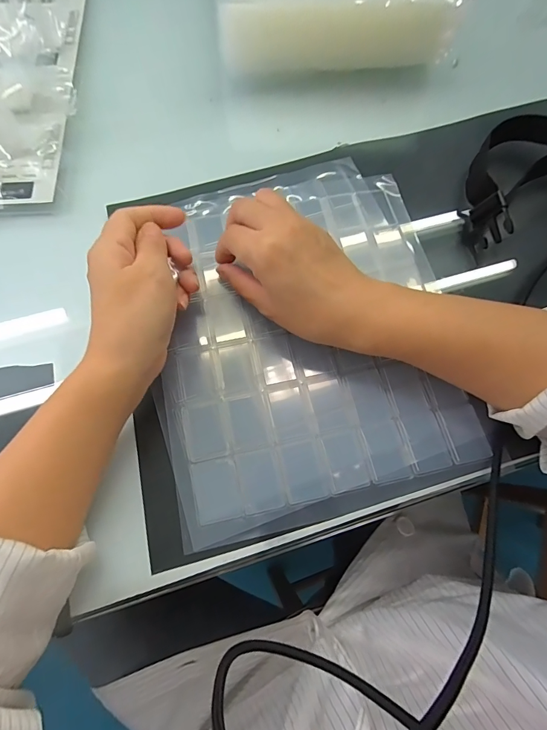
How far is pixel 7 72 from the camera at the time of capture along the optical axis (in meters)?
0.35

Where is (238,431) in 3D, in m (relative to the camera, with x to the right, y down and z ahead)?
(-0.026, 0.049, 0.268)

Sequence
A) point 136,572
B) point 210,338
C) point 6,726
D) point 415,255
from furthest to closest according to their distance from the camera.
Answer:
point 415,255 > point 210,338 > point 136,572 > point 6,726

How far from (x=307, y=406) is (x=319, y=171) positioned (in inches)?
9.23

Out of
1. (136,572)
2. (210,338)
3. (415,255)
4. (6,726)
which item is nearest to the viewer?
(6,726)

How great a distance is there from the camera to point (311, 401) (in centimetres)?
27.5

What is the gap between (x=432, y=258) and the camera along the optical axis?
1.271 feet

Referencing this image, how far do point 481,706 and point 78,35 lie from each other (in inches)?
26.97

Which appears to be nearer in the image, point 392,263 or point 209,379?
point 209,379

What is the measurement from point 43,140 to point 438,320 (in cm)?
39.9

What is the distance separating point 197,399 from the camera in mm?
274

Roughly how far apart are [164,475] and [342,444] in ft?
0.42

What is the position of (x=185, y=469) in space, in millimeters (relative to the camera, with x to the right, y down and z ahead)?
(-62, 74, 259)

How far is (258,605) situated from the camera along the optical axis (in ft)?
1.55

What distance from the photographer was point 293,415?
27.2cm

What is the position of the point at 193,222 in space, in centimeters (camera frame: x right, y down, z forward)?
(-7.1, -12.8, 32.8)

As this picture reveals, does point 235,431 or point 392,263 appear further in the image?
point 392,263

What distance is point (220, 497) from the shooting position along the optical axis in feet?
0.83

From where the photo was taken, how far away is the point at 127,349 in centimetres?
22.1

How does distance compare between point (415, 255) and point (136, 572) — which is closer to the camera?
point (136, 572)

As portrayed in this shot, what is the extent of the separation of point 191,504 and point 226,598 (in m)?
0.28

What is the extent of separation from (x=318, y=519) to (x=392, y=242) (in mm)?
239

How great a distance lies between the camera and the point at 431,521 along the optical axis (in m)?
0.41
